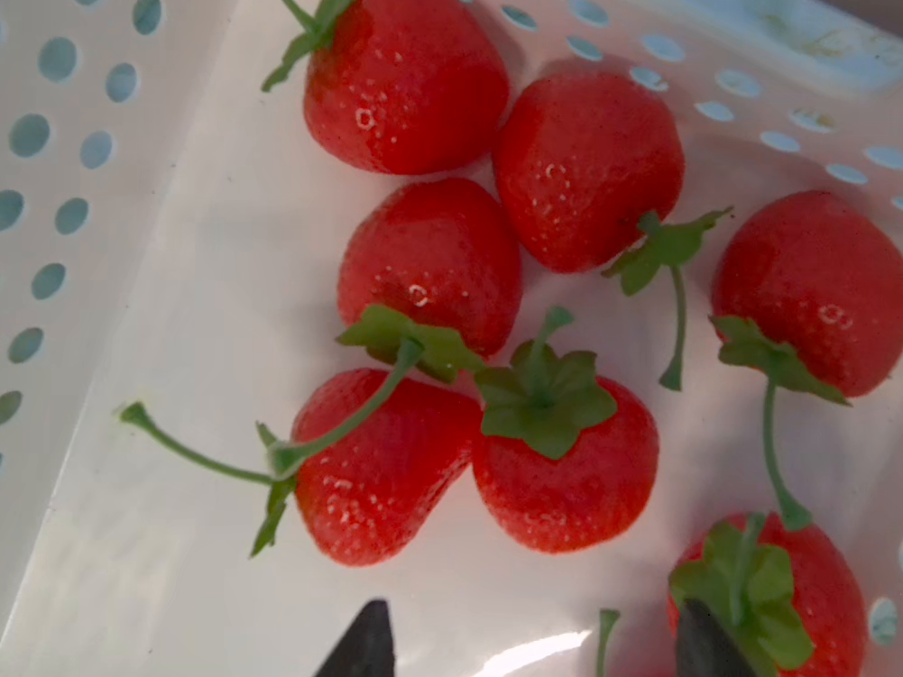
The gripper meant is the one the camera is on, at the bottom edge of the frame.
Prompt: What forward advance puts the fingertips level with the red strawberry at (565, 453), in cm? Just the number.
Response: 2.8

